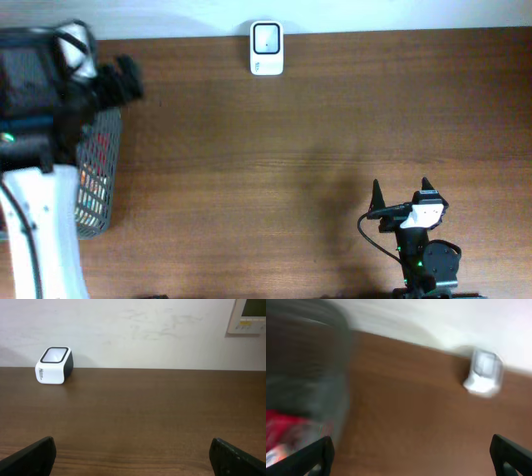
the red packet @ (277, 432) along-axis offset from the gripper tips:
20.3 cm
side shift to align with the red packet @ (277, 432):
left 30.4 cm
